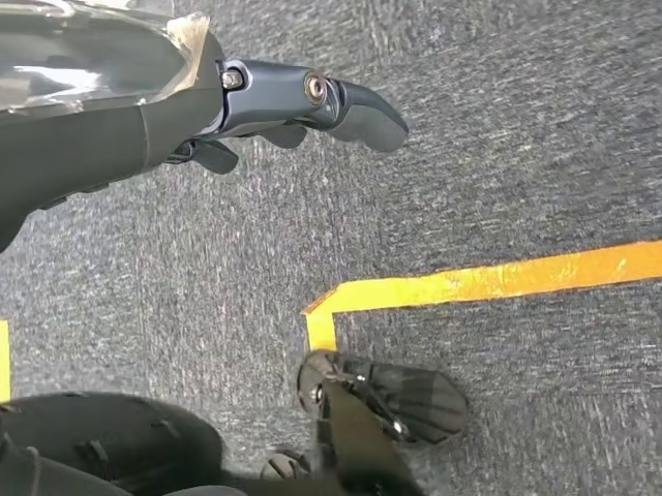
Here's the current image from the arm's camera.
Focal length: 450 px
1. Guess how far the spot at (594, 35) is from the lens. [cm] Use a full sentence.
From where the picture was taken, the spot at (594, 35) is about 54.0 centimeters away.
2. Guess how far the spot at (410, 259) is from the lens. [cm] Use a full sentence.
From where the picture was taken, the spot at (410, 259) is about 57.8 centimeters away.
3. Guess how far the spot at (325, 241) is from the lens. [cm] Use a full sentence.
From where the picture was taken, the spot at (325, 241) is about 61.2 centimeters away.
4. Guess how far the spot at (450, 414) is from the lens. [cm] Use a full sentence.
From where the picture was taken, the spot at (450, 414) is about 53.6 centimeters away.
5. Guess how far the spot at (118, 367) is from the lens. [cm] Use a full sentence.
From where the picture was taken, the spot at (118, 367) is about 68.8 centimeters away.
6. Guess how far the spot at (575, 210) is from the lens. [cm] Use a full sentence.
From where the picture was taken, the spot at (575, 210) is about 53.0 centimeters away.
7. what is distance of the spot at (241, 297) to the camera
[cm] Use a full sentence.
The distance between the camera and the spot at (241, 297) comes out to 63.8 centimeters.
